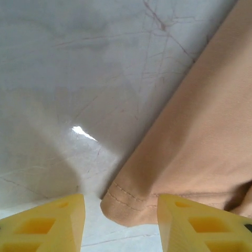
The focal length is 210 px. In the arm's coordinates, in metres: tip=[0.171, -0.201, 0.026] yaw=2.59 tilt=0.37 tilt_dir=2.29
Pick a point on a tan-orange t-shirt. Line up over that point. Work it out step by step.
Tan-orange t-shirt: at (217, 131)
Where the gripper would land: (115, 192)
Error right in the image: about 0.052 m
Error up in the image: about 0.025 m
Image right, in the arm's axes = (cos(yaw), sin(yaw)) = (cos(2.59), sin(2.59)) = (-0.852, 0.524)
Image up, in the arm's axes = (-sin(yaw), cos(yaw)) = (-0.524, -0.852)
Move = error right * image right + error up * image up = 0.052 * (-0.852, 0.524) + 0.025 * (-0.524, -0.852) = (-0.057, 0.006) m
Target = tip + move = (0.171, -0.201) + (-0.057, 0.006) = (0.114, -0.195) m
Length of the move = sqrt((-0.057)^2 + 0.006^2) = 0.057 m
Lined up before the move (within 0.02 m)? 0.057 >= 0.02, so no
